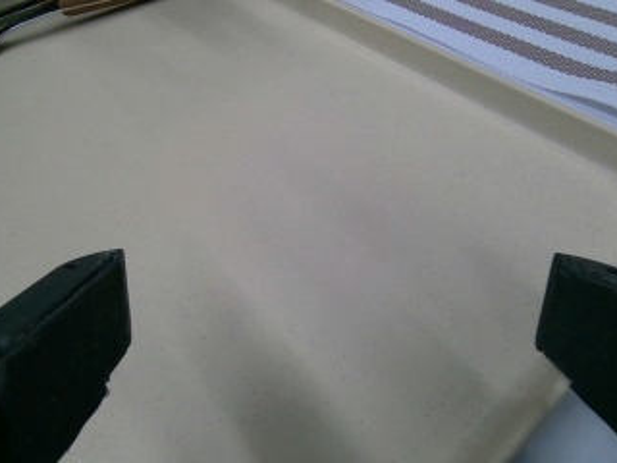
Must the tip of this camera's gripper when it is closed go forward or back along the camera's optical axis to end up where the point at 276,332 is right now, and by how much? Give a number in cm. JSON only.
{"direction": "forward", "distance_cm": 1.9}

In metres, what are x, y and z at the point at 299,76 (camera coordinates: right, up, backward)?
(-0.004, 0.075, -0.201)

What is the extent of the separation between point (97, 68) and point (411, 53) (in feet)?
0.55

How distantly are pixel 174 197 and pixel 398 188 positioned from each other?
8.8 cm

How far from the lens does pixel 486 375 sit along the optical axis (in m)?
0.12

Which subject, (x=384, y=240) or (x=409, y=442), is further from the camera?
(x=384, y=240)

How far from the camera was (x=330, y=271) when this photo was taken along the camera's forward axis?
142mm

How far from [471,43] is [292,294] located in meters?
0.16

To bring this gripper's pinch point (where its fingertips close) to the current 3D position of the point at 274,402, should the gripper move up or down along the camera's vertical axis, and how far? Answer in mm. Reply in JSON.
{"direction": "down", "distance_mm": 43}

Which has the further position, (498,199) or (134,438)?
(498,199)

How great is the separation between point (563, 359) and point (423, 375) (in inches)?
1.72

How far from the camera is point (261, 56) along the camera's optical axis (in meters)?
0.21

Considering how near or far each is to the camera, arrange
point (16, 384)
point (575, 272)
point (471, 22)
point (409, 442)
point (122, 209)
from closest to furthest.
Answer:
point (16, 384) < point (575, 272) < point (409, 442) < point (122, 209) < point (471, 22)

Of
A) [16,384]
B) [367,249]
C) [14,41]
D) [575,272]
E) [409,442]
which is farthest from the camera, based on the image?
[14,41]

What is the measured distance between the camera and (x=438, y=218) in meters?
0.15

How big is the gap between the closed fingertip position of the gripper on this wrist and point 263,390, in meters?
0.04

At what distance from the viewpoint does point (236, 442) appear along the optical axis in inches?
4.55

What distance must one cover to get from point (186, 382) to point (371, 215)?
84 millimetres

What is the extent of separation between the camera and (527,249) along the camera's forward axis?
0.14 m

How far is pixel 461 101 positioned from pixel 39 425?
179 millimetres

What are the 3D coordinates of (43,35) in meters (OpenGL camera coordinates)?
(-0.166, 0.123, -0.253)

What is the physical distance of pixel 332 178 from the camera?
0.16 metres

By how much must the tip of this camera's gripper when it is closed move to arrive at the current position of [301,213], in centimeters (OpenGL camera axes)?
(-0.7, 1.3, -4.4)

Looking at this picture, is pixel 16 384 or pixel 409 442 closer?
pixel 16 384

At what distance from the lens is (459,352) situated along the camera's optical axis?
123mm

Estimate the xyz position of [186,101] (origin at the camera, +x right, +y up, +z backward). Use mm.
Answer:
(-59, 63, -200)

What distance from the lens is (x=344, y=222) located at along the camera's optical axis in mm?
152
